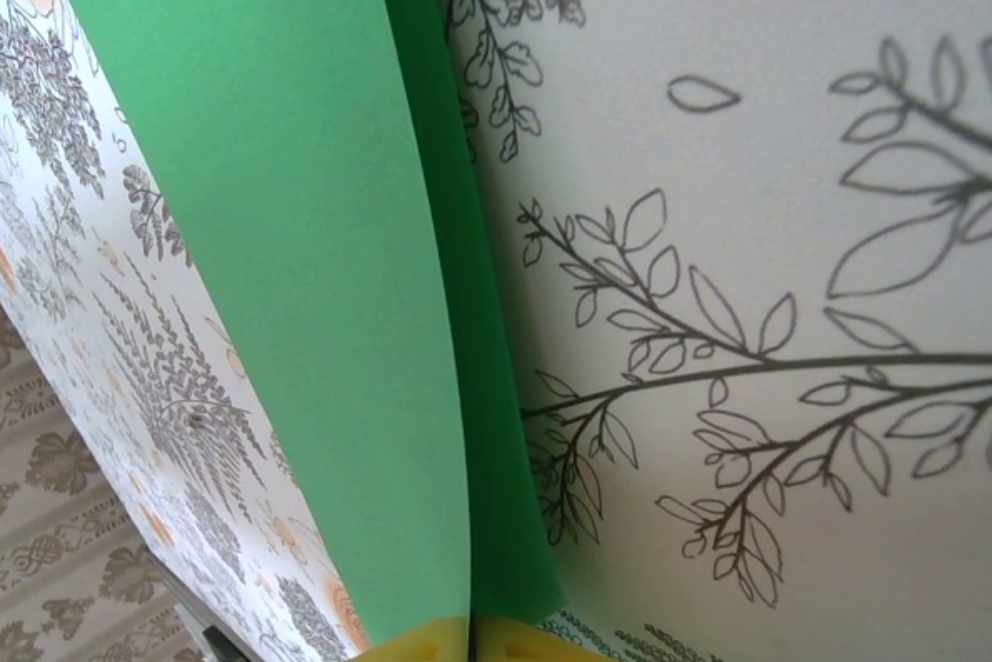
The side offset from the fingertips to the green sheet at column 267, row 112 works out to 2.7 cm left.
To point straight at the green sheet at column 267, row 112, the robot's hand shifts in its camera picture up.
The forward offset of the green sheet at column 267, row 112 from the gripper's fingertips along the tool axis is 2.6 cm.
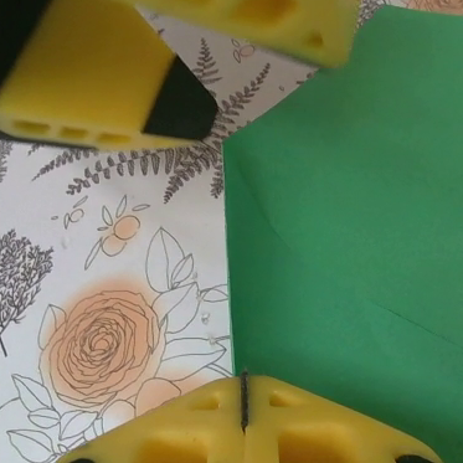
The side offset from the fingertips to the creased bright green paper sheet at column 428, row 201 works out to 5.2 cm right.
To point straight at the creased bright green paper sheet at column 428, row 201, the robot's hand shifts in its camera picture up.
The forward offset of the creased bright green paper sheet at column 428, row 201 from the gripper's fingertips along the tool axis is 5.3 cm.
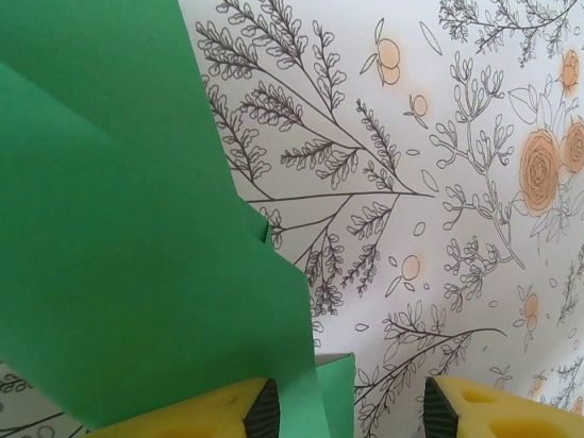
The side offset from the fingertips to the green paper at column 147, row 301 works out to 3.8 cm left.
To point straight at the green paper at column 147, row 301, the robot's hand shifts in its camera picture up.
